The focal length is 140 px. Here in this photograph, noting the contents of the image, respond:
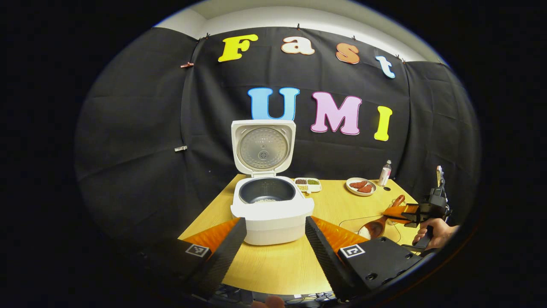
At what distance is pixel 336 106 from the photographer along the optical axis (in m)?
0.776

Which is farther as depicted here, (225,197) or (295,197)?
(225,197)

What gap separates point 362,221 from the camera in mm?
420

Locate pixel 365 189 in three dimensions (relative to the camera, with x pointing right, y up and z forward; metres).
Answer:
(0.546, -0.223, 0.662)

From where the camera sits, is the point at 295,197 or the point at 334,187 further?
the point at 334,187

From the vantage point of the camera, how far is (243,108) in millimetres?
835

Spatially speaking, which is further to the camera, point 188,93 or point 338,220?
point 188,93

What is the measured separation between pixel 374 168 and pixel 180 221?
1.570 m

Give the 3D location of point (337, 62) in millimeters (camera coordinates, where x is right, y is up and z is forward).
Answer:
(447, 749, 657)

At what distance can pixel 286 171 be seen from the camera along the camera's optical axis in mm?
938

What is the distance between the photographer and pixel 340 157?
2.838 feet

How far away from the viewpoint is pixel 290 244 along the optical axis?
1.191 ft

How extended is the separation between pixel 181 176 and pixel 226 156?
0.387 m

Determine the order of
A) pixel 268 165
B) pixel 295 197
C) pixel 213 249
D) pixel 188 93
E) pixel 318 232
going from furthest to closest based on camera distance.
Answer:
1. pixel 188 93
2. pixel 268 165
3. pixel 295 197
4. pixel 318 232
5. pixel 213 249

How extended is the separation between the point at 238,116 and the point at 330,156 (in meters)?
0.695

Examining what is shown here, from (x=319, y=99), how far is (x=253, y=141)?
1.919 ft

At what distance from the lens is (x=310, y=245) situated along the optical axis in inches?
13.77

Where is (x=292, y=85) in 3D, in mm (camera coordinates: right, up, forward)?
(117, 527, 771)

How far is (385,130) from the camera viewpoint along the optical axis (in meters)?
0.754

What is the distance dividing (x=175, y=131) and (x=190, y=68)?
564 mm

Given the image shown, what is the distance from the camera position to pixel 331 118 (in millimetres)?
810

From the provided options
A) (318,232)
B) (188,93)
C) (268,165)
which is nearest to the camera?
(318,232)

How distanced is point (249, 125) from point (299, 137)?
0.483 meters
